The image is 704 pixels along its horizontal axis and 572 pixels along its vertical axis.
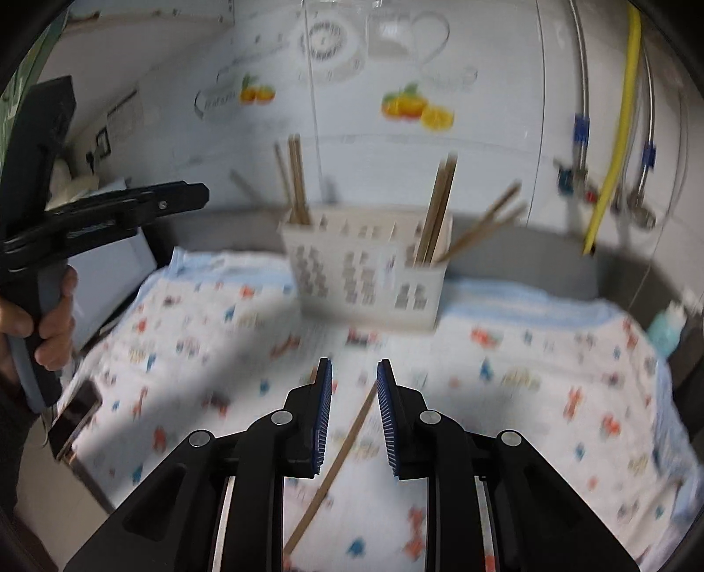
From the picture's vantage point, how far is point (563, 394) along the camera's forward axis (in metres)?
0.244

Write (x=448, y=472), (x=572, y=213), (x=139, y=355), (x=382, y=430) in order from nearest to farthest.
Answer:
(x=448, y=472), (x=382, y=430), (x=572, y=213), (x=139, y=355)

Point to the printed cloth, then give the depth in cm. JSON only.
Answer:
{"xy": [528, 374], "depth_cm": 27.6}

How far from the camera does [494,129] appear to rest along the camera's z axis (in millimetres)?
277

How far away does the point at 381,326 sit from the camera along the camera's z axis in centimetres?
35.2

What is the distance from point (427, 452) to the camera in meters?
0.068

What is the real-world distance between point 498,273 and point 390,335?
0.212m

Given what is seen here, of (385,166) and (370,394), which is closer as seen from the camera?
(370,394)

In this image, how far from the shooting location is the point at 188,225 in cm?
49.1

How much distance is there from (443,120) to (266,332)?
0.385m

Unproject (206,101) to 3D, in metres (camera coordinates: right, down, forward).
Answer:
(-0.255, -0.348, 0.329)

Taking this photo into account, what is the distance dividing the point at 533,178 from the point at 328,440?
0.434 m

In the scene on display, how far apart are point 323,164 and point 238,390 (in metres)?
0.343

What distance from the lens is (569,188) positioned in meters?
0.276

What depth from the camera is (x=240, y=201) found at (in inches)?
17.96

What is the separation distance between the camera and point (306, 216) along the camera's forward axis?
33.4 centimetres

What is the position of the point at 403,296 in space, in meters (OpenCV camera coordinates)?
(0.061, -0.003, 0.313)

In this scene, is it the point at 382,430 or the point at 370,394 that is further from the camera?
the point at 370,394
